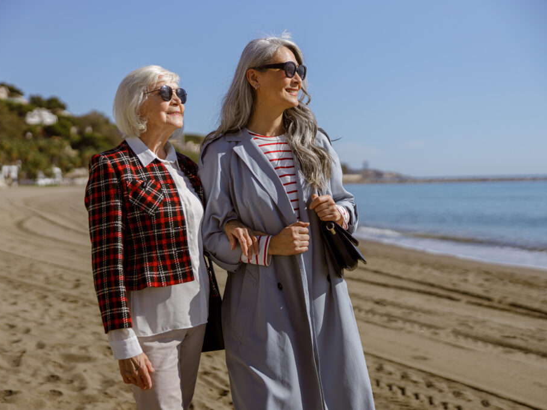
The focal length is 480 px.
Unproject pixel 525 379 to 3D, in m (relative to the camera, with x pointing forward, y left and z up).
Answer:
(4.00, -2.08, -1.44)

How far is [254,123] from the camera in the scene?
2.20 m

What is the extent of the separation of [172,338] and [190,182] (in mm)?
684

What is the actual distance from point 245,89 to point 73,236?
10281mm

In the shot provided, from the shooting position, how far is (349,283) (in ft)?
24.2

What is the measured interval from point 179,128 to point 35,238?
9913mm

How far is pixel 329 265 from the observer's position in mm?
2052

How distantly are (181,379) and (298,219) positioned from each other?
33.8 inches

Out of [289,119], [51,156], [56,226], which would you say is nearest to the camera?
[289,119]

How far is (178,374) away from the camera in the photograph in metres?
1.97

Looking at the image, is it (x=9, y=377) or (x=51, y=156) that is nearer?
(x=9, y=377)

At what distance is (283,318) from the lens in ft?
6.48

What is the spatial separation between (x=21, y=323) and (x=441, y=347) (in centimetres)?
416

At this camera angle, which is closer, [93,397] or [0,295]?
[93,397]

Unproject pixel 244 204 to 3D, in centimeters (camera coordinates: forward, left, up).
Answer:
(203, 12, 0)

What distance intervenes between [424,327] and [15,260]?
670 centimetres

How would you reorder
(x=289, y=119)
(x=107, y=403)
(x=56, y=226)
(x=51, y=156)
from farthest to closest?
1. (x=51, y=156)
2. (x=56, y=226)
3. (x=107, y=403)
4. (x=289, y=119)

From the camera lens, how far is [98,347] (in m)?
4.22

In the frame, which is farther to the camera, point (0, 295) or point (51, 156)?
point (51, 156)

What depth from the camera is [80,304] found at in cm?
559

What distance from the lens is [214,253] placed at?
2.01 meters

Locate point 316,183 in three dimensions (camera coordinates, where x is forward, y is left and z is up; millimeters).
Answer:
(2045, -185, 93)

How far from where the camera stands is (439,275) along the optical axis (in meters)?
8.52
